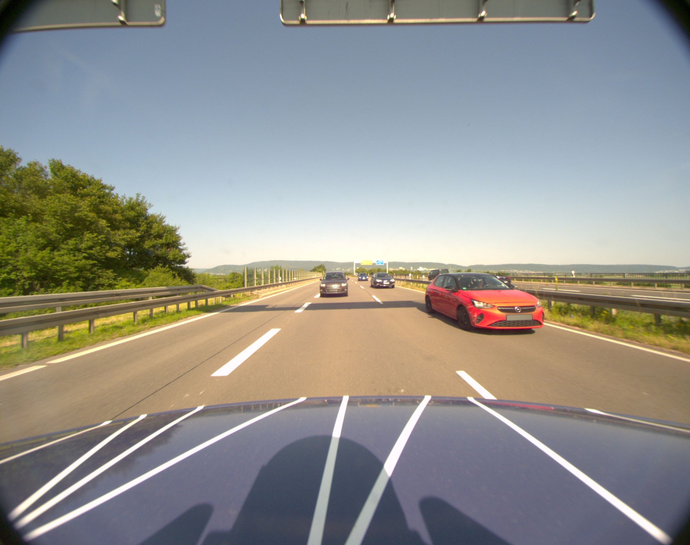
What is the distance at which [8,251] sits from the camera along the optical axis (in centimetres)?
969

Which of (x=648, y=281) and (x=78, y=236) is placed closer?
(x=78, y=236)

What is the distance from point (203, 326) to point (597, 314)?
11.8 metres

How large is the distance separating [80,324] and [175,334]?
1972 mm

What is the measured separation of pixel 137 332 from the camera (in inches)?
292

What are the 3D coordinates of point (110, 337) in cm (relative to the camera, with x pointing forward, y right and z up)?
(659, -641, -169)

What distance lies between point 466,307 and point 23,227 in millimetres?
18920

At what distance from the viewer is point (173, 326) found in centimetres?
835

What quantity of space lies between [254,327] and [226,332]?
35.1 inches

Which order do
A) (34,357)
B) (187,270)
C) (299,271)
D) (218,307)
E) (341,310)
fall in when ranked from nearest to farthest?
1. (34,357)
2. (341,310)
3. (218,307)
4. (187,270)
5. (299,271)

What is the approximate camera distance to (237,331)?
7283 mm

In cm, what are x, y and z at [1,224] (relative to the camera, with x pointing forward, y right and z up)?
(1224, -1742, 255)

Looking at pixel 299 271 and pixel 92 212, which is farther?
pixel 299 271

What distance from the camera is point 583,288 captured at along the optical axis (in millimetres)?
19627

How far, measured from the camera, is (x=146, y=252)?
62.4 feet

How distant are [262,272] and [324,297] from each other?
10.1 m

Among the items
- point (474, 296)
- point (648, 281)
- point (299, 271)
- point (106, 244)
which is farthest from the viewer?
point (299, 271)

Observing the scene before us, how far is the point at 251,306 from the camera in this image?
514 inches

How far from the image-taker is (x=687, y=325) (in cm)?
453

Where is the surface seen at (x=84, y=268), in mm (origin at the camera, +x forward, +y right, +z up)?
(11894, -12853, 351)

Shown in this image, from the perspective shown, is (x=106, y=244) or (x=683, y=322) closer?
(x=683, y=322)

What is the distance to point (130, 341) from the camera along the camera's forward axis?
21.4 feet

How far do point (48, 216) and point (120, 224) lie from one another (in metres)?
5.66
